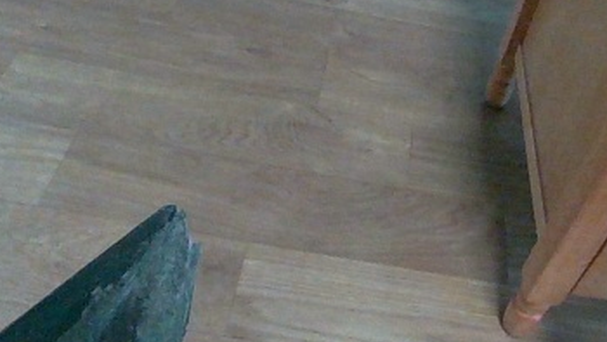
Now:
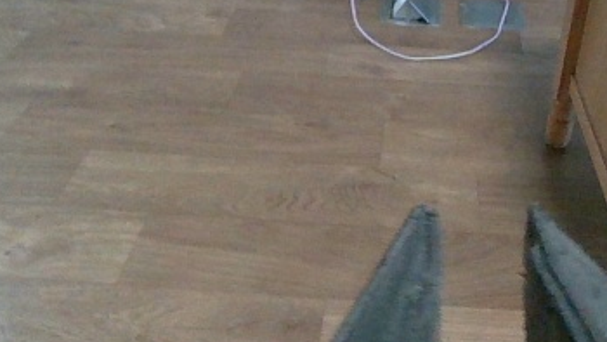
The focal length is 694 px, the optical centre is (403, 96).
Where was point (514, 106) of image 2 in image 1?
[459, 54]
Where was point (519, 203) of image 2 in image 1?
[449, 162]
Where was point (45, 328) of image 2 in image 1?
out of view
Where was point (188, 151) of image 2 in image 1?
[122, 65]
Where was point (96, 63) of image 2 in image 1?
out of view
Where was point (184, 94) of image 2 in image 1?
out of view
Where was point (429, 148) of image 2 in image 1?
[369, 90]
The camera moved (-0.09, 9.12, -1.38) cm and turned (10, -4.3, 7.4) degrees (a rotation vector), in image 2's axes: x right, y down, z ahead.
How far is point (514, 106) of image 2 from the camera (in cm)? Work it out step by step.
In image 1: (459, 54)
Lens distortion: small
Without the rotation = (459, 54) rotated by (-10, 4.3, -7.4) degrees = (514, 165)
Disparity in y = 165 - 106 = 59 px
Pixels from centre = 165 - 96 = 69 px
Depth = (focal length * move down - pixels from centre * move ahead) / disparity = (694 * 9.12 - 69 * (-1.38)) / 59 = (6329.28 - (-95.22)) / 59 = 6424.5 / 59 = 108.9 cm
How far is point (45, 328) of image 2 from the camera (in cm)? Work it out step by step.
In image 1: out of view, so can't triangulate
Depth by eye ≈ 71.7 cm
